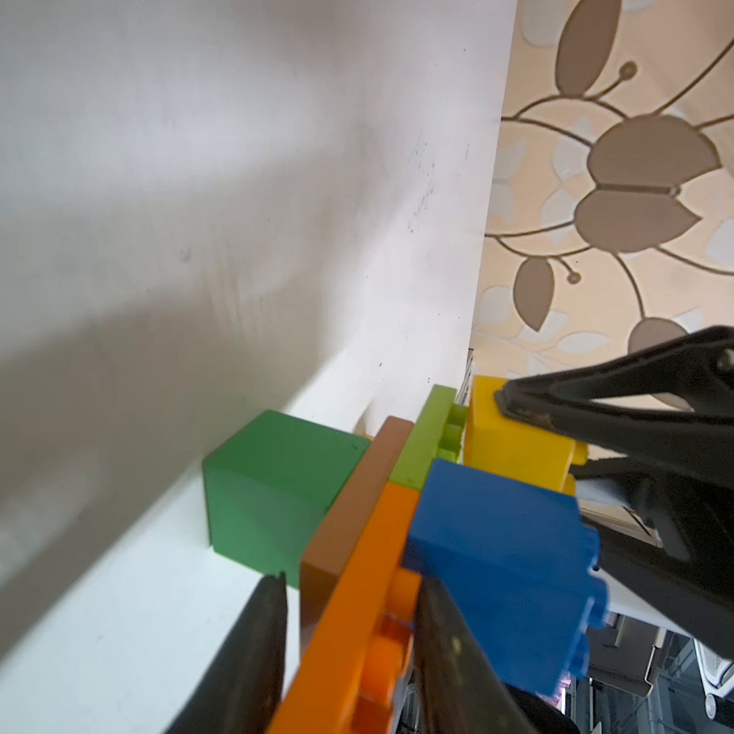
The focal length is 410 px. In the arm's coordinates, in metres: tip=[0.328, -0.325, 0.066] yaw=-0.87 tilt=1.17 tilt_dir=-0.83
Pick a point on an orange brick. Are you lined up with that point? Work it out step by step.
Orange brick: pixel (362, 572)
Where the gripper would land if it went straight down: (186, 530)
Error right in the image ≈ -0.006 m (measured in the arm's xy plane; from this camera angle, the point appears right of the landing spot)
Error up in the image ≈ 0.015 m (measured in the arm's xy plane; from this camera angle, the point appears below the landing spot)
Image right, in the arm's axes = (cos(yaw), sin(yaw)) = (cos(-0.87), sin(-0.87)) = (0.645, -0.764)
Image up, in the arm's axes = (-sin(yaw), cos(yaw)) = (0.764, 0.645)
Move = error right × image right + error up × image up = -0.006 × (0.645, -0.764) + 0.015 × (0.764, 0.645) = (0.008, 0.014) m
Target = tip + move = (0.328, -0.325) + (0.008, 0.014) = (0.336, -0.311) m
Distance to move = √(0.008² + 0.014²) = 0.016 m
Lined up (within 0.02 m)? 0.016 < 0.02, so yes
